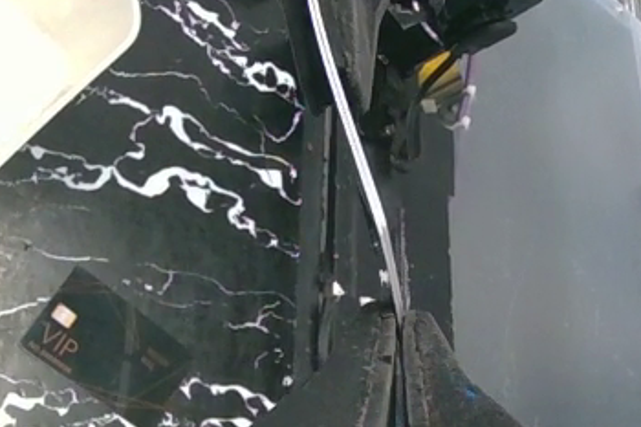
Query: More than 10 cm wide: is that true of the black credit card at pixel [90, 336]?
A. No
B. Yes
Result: A
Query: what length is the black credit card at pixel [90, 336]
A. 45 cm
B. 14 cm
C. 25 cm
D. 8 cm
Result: D
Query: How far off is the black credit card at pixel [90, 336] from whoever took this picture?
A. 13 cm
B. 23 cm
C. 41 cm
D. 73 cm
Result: C
